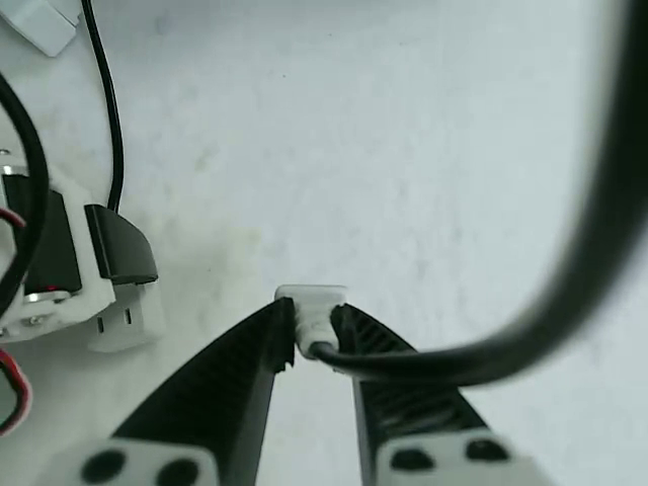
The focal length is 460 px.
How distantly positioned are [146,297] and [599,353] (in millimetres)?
223

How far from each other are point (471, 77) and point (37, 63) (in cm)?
23.5

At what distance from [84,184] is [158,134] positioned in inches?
1.73

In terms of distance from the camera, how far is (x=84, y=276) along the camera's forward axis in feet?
0.458

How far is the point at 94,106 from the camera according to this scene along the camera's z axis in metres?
0.239

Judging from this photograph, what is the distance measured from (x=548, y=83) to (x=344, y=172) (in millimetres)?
133

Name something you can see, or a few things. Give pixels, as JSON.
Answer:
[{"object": "plug", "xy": [312, 309]}]

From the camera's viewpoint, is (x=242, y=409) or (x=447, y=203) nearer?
(x=242, y=409)

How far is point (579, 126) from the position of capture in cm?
26.3

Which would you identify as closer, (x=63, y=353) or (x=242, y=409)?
(x=242, y=409)

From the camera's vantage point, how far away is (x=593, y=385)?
23.0 cm

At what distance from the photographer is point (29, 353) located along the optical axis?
0.209m

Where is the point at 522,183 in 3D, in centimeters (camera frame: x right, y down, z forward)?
(11.1, -2.9, 25.1)

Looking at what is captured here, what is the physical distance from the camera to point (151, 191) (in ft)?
0.755

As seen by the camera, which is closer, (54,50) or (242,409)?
(242,409)

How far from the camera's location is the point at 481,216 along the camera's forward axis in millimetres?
245

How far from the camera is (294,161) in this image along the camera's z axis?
0.790 feet

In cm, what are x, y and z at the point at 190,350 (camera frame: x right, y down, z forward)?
(-6.0, 5.3, 21.5)
